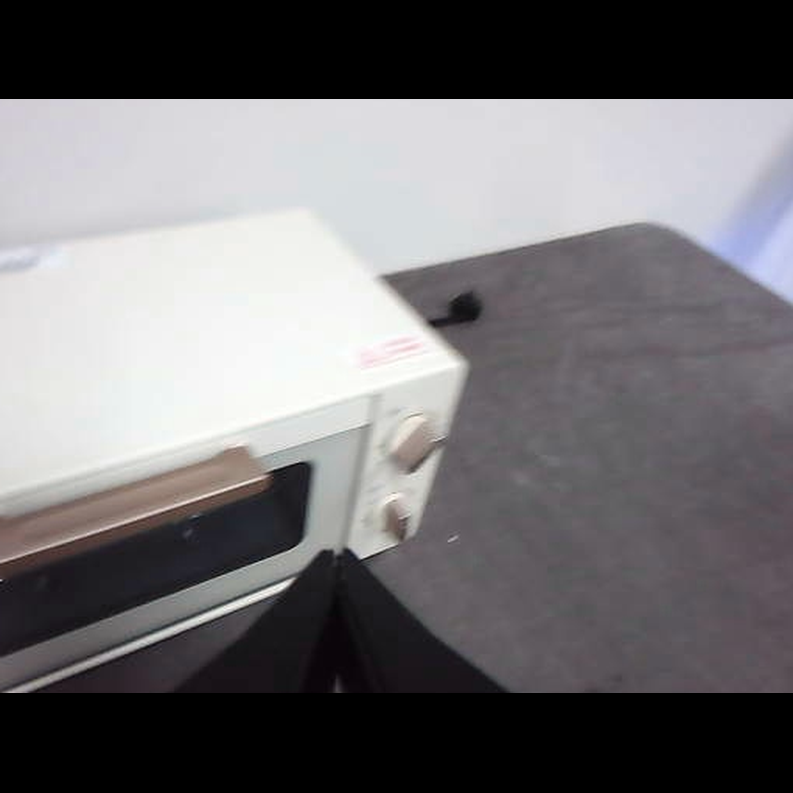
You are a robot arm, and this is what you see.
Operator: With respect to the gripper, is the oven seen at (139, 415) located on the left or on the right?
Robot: left
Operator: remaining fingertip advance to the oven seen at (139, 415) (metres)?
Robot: approximately 0.232 metres
